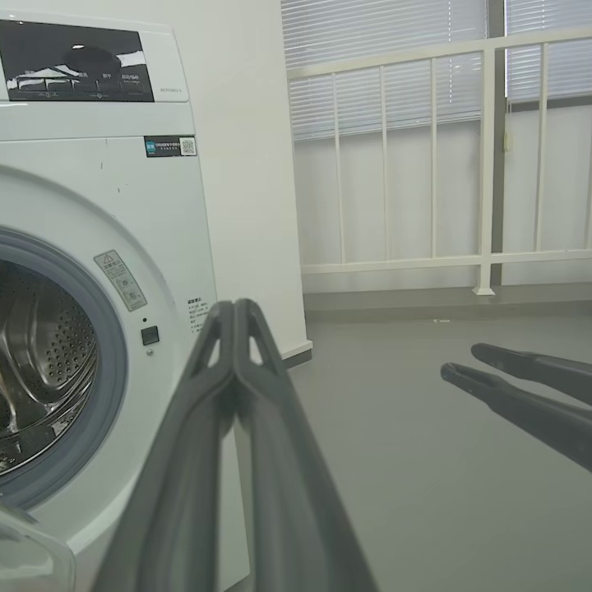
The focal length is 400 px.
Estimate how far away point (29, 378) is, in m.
0.791
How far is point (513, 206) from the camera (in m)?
1.821
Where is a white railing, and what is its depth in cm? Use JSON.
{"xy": [385, 265], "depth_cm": 204.3}
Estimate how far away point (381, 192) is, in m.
1.945
